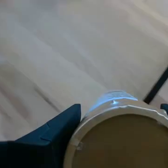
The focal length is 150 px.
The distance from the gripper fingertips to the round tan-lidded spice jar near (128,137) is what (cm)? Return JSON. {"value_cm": 4.0}
